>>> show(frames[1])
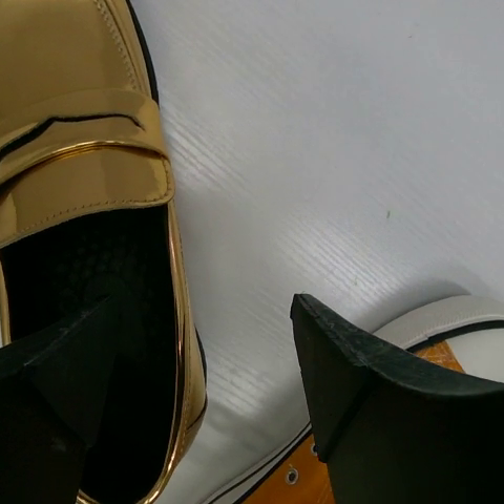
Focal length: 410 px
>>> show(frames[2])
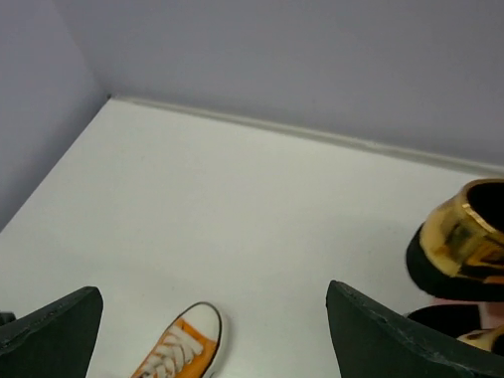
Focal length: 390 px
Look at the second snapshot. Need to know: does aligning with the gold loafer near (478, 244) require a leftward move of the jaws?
no
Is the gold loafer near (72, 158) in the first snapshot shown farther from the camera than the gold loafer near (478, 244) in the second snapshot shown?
no
